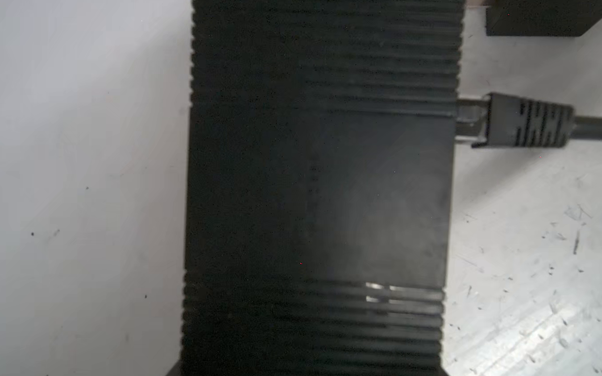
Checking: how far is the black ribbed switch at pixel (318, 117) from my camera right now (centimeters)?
That's 7.4 cm.
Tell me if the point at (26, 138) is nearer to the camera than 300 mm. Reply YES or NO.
YES
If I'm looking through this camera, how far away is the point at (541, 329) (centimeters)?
Roughly 14.3 cm from the viewpoint.
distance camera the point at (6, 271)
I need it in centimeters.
About 18.4 cm.
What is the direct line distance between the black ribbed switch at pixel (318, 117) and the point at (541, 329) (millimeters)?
154 mm or so.
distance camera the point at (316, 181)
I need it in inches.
Looks like 2.9 in.
